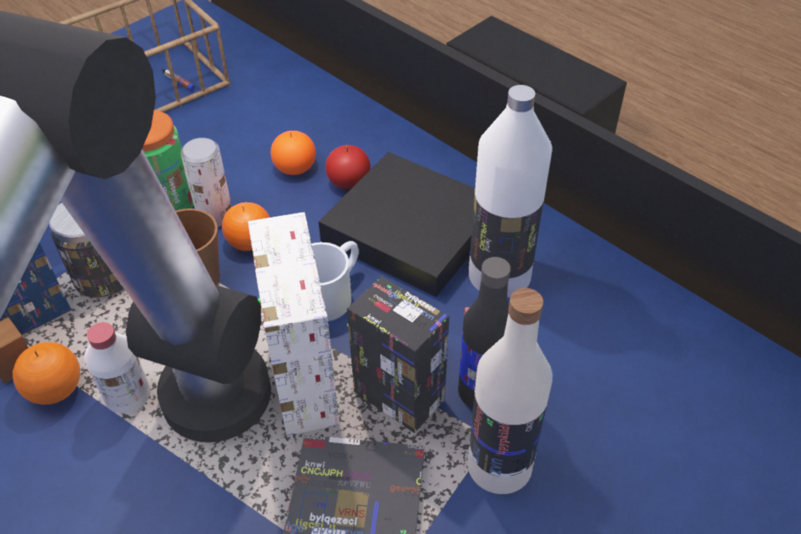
From the lens, the bottle at (115,370) is about 38.4 inches away.
The distance from the camera to the box at (398,352) is 36.1 inches.
The can at (206,178) has a depth from the camera of 46.3 inches.
The vector from the can at (206,178) to the bottle at (115,370) has a length of 12.7 inches.
